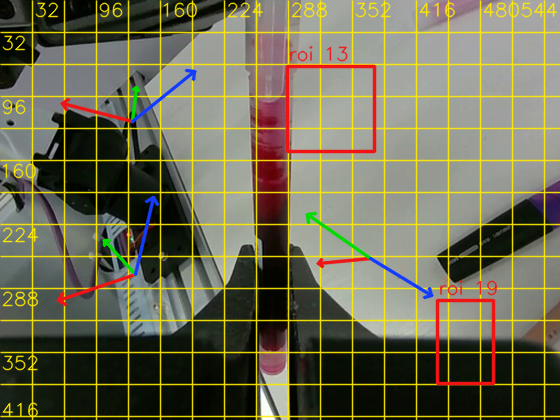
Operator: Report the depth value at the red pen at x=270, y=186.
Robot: 10.2 cm.
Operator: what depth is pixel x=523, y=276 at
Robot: 28.4 cm.
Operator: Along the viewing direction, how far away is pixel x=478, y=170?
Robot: 33.1 cm.
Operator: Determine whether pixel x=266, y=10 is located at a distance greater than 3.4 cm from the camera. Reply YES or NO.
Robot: YES.
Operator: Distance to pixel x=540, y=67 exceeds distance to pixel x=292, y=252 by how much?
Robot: 19.8 cm.
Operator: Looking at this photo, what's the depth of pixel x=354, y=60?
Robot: 45.3 cm.
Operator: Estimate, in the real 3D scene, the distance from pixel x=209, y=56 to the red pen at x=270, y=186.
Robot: 56.5 cm.
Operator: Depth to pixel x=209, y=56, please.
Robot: 61.3 cm.
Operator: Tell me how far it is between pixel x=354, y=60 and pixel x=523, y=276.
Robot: 27.7 cm.
